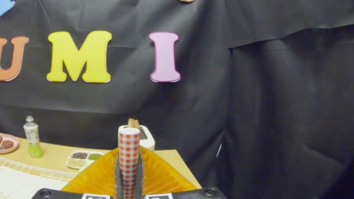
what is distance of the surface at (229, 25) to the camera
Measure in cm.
94.8

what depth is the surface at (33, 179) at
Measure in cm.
32.1

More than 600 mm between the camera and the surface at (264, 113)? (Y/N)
Y

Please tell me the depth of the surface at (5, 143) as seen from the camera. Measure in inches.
16.9

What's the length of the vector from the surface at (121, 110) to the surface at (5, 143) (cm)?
63.7

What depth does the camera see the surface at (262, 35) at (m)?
0.693

